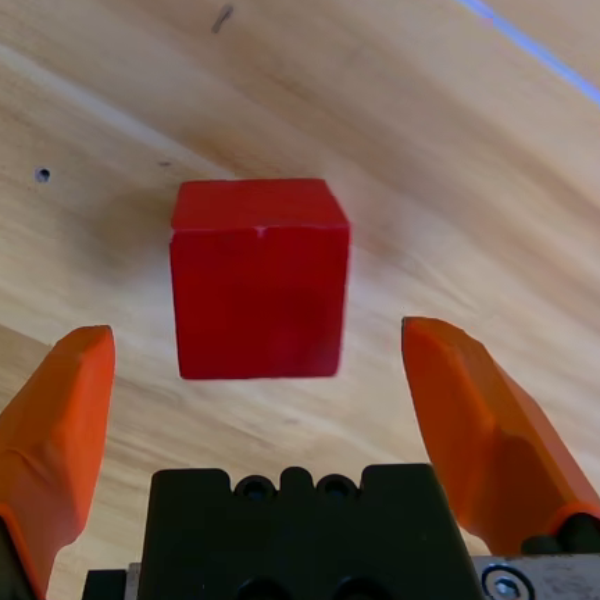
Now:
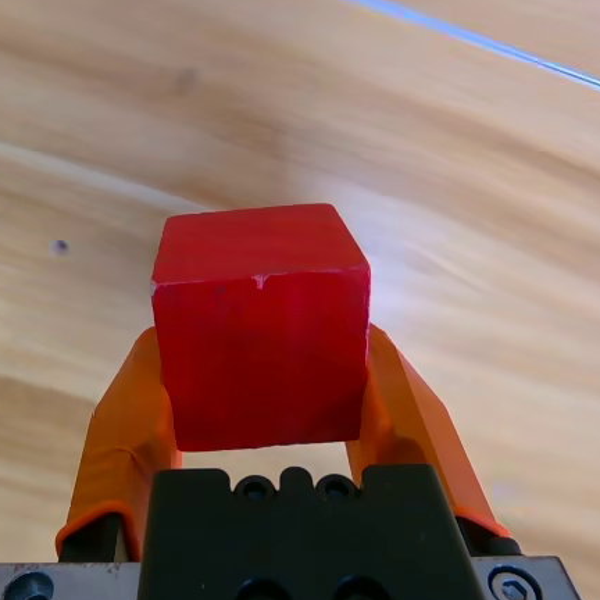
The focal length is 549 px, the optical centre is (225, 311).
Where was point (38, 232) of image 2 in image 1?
[16, 152]
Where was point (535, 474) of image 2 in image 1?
hidden
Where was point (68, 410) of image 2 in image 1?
[16, 349]
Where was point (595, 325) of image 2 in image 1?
[559, 358]
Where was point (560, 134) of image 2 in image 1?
[579, 164]
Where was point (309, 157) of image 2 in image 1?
[327, 133]
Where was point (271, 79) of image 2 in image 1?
[307, 39]
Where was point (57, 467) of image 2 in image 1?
out of view
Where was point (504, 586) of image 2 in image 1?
on the gripper
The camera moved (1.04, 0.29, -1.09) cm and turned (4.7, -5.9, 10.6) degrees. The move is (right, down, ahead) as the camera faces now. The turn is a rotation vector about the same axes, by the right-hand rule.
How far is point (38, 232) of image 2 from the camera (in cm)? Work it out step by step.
In image 1: (16, 152)
Lens distortion: small
Without the rotation = (16, 152) rotated by (-4.7, 5.9, -10.6) degrees = (61, 238)
Shift in x = 61 - 38 = 23 px
Pixels from centre = 61 - 225 = -164 px
Depth = (focal length × move right - pixels from centre × move ahead) / shift = (549 × 1.04 - (-164) × (-1.09)) / 23 = (570.96 - 178.76) / 23 = 392.2 / 23 = 17.1 cm
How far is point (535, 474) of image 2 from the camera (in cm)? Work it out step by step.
In image 1: hidden, so can't triangulate
Estimated depth ≈ 20.7 cm
